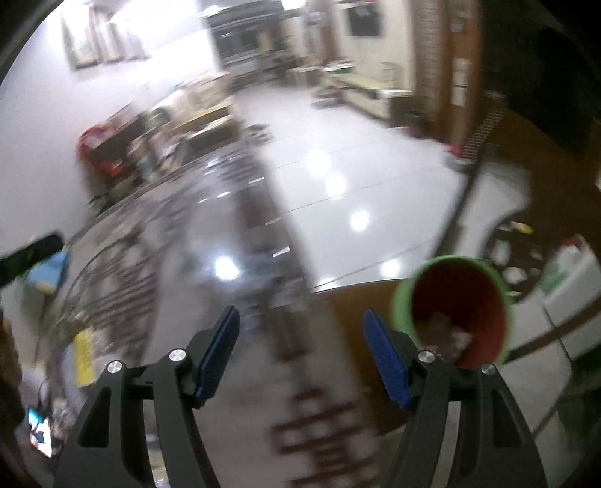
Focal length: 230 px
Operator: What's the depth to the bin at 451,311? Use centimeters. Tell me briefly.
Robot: The bin at 451,311 lies at roughly 45.6 centimeters from the camera.
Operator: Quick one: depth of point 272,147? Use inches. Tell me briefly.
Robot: In this image, the depth of point 272,147 is roughly 84.5 inches.
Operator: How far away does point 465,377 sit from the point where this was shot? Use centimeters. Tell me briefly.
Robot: The estimated depth of point 465,377 from the camera is 6.2 centimeters.
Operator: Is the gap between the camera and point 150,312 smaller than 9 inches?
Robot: No
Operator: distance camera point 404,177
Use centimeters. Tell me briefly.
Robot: In this image, the depth of point 404,177 is roughly 156.6 centimeters.
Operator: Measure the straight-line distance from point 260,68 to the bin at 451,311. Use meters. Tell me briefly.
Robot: The 3D distance between point 260,68 and the bin at 451,311 comes to 6.412 meters.
